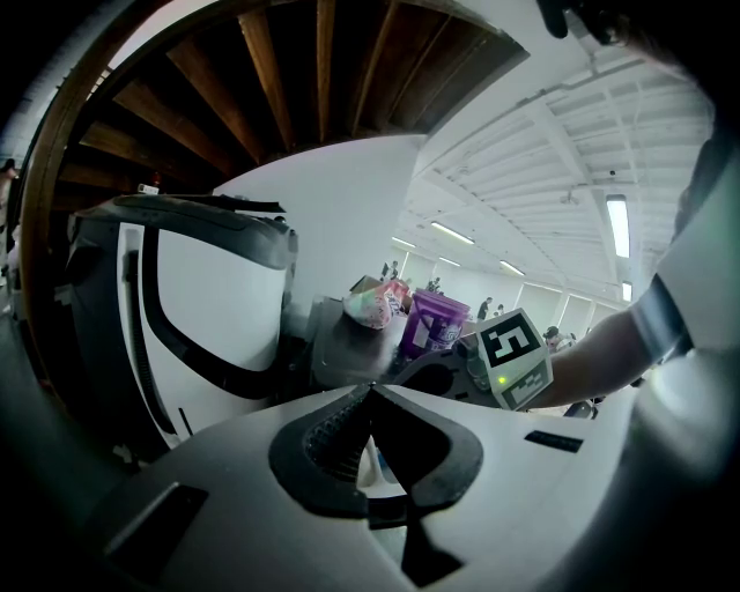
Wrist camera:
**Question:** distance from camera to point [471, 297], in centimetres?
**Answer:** Around 519.8 centimetres.

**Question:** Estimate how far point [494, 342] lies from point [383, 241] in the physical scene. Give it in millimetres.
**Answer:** roughly 1622 millimetres

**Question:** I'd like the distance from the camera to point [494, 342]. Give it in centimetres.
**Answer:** About 16.0 centimetres from the camera.

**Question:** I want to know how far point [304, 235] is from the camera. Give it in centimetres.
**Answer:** About 144.4 centimetres.

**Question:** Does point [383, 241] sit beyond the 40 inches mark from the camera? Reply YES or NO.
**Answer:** YES.

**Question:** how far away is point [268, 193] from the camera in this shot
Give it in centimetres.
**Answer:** Looks like 124.7 centimetres.

